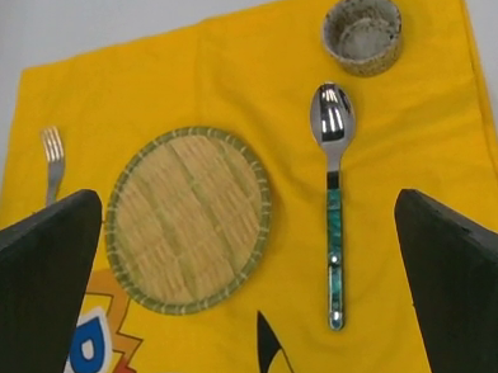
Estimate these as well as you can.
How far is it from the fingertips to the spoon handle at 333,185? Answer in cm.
30.1 cm
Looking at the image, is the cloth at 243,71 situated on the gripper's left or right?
Left
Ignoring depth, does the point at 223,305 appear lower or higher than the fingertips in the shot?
Lower
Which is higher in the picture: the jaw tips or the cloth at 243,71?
The cloth at 243,71
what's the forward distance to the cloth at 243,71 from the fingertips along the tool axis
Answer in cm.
30.4 cm
